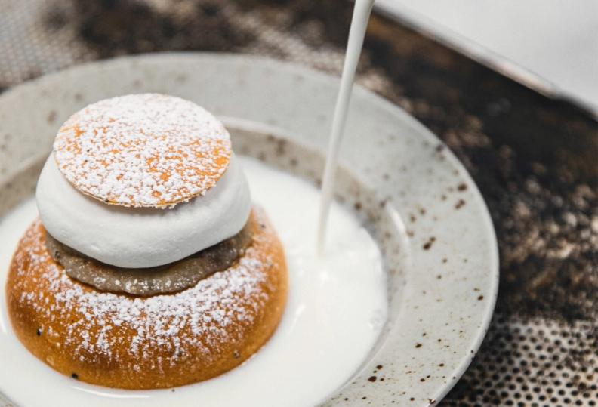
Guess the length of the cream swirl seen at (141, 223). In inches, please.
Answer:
2.7 inches.
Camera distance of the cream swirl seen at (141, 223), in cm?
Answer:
33.6 centimetres.
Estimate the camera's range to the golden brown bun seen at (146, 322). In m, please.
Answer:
0.346 metres.
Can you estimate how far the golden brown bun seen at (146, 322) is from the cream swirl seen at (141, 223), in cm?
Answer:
3.6 centimetres.
